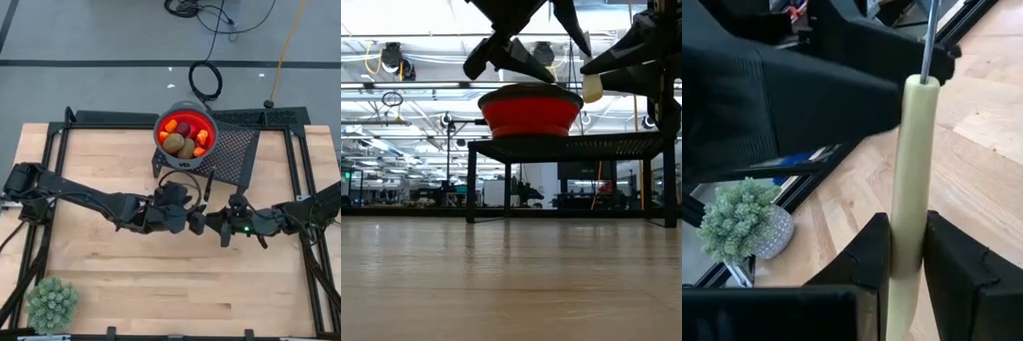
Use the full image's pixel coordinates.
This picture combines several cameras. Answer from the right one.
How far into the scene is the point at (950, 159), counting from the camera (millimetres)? 385mm
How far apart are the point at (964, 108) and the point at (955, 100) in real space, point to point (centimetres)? 3.3cm
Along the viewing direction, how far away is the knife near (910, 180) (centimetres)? 8.7cm
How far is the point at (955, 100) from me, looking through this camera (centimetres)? 46.3cm
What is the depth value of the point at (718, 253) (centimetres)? 50.9cm
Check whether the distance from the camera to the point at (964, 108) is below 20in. yes
